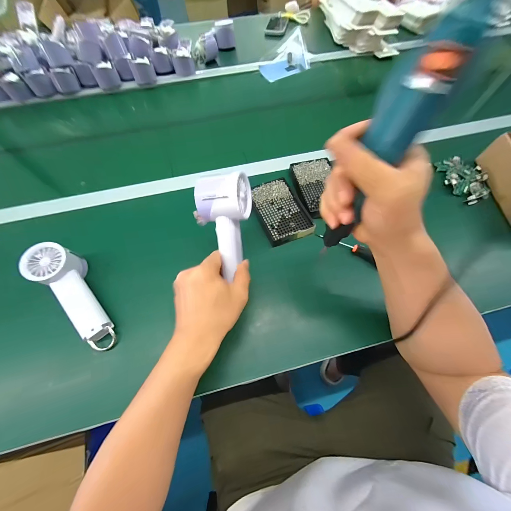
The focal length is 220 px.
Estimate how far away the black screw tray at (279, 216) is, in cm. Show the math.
Opposite edges: (265, 182), (294, 240)
True span: about 13.0 cm
Apparent span = sqrt((294 - 265)^2 + (240 - 182)^2) = 65 px
Distance from the camera = focal length * true span / apparent span = 220 * 13.0 / 65 = 44.0 cm
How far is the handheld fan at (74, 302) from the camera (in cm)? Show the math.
Opposite edges: (27, 248), (116, 342)
True span: about 21.1 cm
Apparent span = sqrt((116 - 27)^2 + (342 - 248)^2) = 129 px
Distance from the camera = focal length * true span / apparent span = 220 * 21.1 / 129 = 36.0 cm
